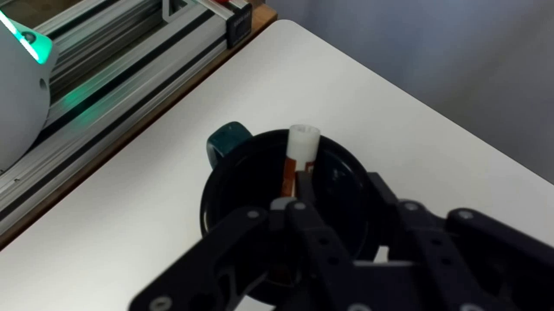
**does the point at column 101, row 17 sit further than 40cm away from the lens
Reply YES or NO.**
NO

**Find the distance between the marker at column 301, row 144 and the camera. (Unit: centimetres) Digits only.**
18.2

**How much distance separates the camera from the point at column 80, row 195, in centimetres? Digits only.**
25.7

